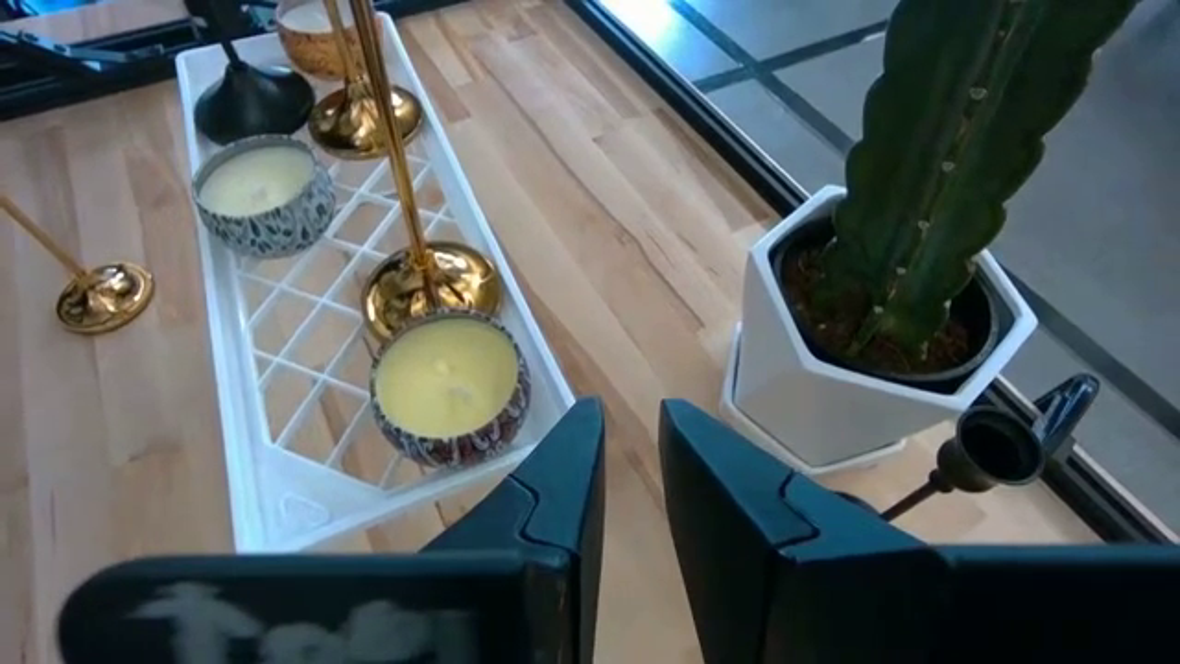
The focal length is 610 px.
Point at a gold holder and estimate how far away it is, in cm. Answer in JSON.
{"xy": [104, 297], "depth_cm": 45.1}
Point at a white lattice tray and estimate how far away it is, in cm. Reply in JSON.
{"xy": [321, 480], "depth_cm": 24.7}
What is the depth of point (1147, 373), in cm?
144.1
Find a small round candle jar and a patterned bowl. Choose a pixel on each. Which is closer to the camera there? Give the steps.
Small round candle jar: at (448, 380), depth ≈ 23.2 cm
Patterned bowl: at (281, 229), depth ≈ 28.2 cm
Comparison: 23.2 < 28.2
Closer to the camera: small round candle jar
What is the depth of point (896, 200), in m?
0.26
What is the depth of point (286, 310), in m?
0.46
